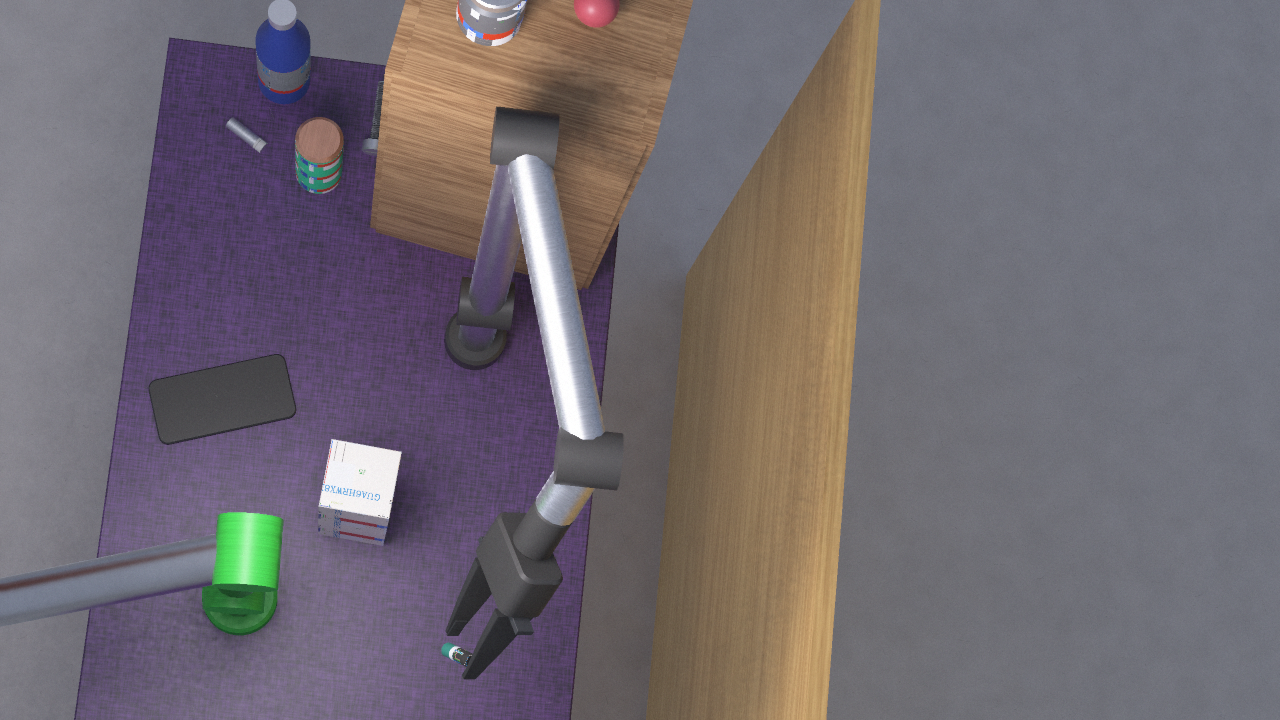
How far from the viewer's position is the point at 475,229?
2.799m

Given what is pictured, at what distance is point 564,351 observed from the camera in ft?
7.482

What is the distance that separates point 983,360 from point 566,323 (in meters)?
1.677

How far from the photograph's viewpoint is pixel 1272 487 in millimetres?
3870

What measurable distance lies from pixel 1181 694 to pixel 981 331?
0.617 metres

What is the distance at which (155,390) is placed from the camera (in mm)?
2840

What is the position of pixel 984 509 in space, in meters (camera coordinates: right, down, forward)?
(0.515, 0.224, 3.806)

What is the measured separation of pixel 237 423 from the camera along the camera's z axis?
2.844 metres

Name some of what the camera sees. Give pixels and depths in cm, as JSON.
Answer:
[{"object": "phone", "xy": [222, 399], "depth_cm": 284.7}]

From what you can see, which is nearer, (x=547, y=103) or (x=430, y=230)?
(x=547, y=103)

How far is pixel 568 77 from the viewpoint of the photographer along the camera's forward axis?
238.0 cm

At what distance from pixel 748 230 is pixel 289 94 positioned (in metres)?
0.641

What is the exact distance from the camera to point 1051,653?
148.56 inches

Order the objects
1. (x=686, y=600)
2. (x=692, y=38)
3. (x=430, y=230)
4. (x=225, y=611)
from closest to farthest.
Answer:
(x=225, y=611) → (x=430, y=230) → (x=686, y=600) → (x=692, y=38)

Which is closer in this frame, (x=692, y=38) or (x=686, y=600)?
(x=686, y=600)

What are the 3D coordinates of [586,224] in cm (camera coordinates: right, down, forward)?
(-5.6, -14.2, 267.0)

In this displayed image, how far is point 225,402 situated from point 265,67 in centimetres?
37.6

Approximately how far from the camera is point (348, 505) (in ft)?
8.654
